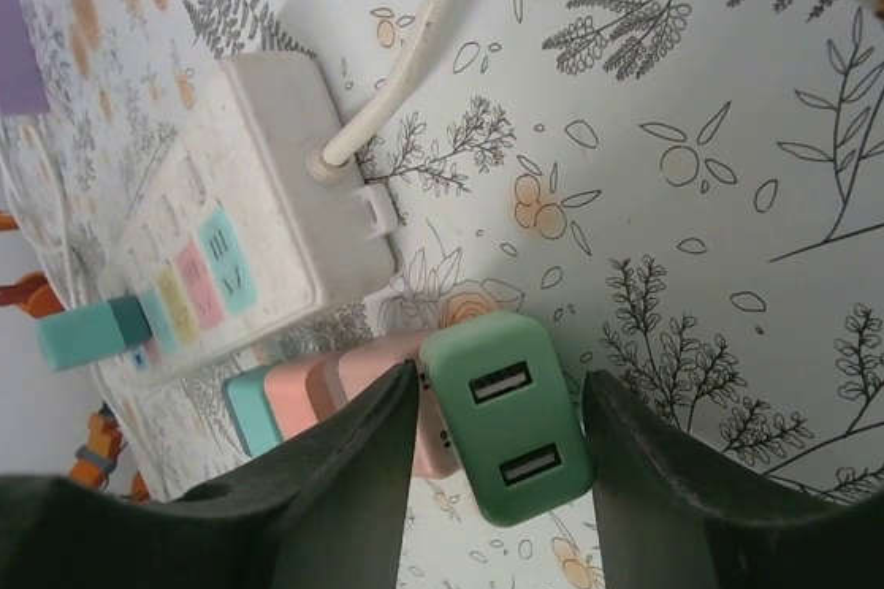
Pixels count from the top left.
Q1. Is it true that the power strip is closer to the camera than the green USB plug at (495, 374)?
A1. No

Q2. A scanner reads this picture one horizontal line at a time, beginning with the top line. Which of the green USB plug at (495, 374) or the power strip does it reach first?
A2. The power strip

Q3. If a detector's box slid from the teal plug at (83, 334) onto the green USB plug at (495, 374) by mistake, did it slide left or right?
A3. Right

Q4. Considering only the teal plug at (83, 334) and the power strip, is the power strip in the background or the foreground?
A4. The foreground

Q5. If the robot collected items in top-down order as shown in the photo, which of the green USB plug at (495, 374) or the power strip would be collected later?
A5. The green USB plug

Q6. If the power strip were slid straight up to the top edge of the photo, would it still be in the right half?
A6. No

